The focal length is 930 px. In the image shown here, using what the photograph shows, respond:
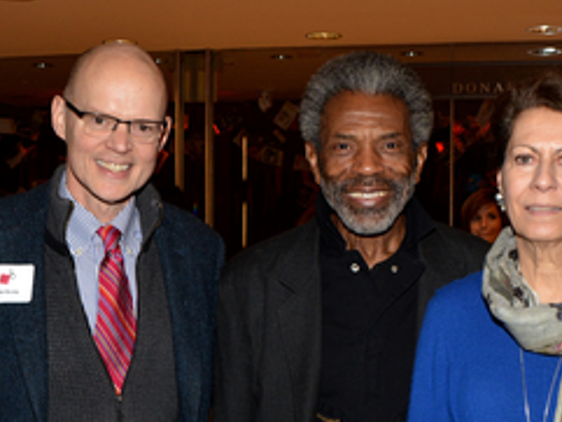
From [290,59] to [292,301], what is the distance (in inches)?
306

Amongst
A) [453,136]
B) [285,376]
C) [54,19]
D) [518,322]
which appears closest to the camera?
[518,322]

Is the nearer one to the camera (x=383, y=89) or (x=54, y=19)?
(x=383, y=89)

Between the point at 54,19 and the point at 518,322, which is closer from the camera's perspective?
the point at 518,322

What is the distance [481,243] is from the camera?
236cm

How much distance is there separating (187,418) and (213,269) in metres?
0.43

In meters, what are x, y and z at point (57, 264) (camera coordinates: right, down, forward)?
(-0.53, 0.13, 2.23)

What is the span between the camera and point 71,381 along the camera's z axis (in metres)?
2.11

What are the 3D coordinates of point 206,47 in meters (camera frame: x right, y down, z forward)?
(-0.77, -1.67, 9.84)

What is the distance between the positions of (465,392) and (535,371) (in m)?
0.15

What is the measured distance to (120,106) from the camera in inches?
88.9

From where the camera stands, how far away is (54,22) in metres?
8.20

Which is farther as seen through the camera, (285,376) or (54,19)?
(54,19)

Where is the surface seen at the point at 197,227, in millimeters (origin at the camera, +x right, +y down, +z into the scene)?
(-226, 46, 2523)

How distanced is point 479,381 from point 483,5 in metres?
6.17

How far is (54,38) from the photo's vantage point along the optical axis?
9.01 meters

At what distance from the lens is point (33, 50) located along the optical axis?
9.75m

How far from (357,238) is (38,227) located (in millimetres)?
787

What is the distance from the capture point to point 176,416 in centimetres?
221

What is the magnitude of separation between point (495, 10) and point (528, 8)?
260mm

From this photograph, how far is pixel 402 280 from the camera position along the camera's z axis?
2289 millimetres

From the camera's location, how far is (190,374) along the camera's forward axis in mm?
2220

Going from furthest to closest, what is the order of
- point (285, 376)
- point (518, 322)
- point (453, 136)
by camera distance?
point (453, 136), point (285, 376), point (518, 322)
